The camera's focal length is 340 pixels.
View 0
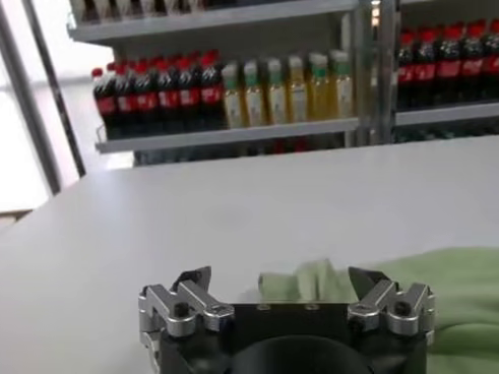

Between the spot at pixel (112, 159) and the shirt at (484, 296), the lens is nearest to the shirt at (484, 296).
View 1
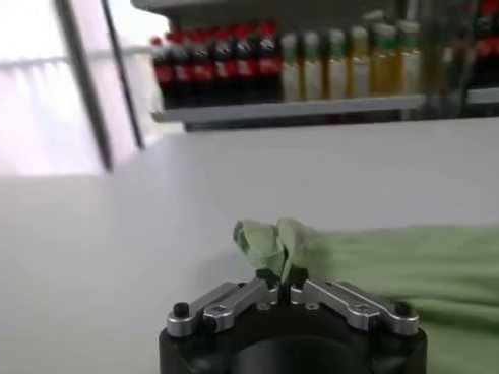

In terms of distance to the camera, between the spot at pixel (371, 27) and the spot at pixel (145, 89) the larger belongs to the spot at pixel (145, 89).
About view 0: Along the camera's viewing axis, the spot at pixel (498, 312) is 22.4 centimetres out.
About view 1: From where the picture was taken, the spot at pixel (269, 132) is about 57.3 centimetres away.
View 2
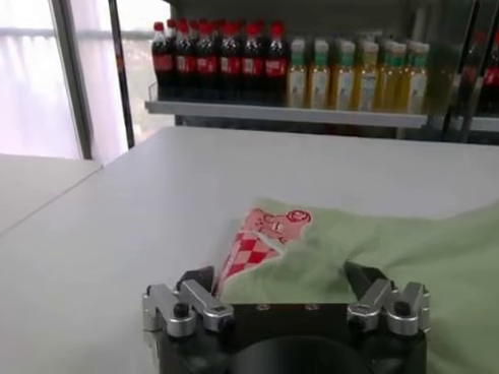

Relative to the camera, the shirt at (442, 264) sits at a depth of 24.7 centimetres.
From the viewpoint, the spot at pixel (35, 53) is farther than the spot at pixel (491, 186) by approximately 145.3 centimetres.
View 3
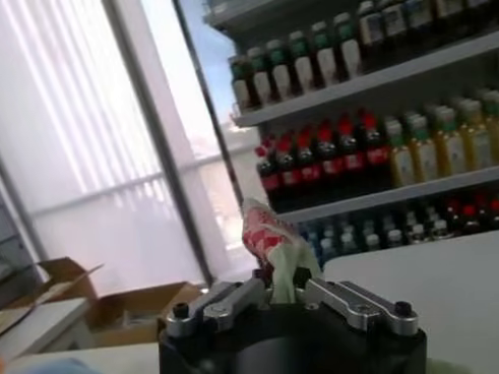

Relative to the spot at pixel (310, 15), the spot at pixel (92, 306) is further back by 94.1 centimetres.
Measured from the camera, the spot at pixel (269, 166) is 114.1 centimetres away.
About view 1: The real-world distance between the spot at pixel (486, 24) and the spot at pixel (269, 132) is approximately 81.2 centimetres.
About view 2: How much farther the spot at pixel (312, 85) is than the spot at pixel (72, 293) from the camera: 80.9 centimetres.
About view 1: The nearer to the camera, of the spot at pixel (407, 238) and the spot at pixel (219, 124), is the spot at pixel (407, 238).
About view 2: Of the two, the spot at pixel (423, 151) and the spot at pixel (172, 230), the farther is the spot at pixel (423, 151).
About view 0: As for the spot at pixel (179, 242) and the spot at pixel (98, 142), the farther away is the spot at pixel (98, 142).
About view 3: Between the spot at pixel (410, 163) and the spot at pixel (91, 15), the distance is 185.1 centimetres.
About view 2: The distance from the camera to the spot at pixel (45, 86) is 190.8 centimetres.
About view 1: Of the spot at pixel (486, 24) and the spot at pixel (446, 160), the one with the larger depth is the spot at pixel (486, 24).
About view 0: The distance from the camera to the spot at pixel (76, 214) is 46.4 centimetres.
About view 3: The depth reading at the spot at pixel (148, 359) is 48.7 centimetres.
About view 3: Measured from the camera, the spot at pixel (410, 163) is 101.6 centimetres away.
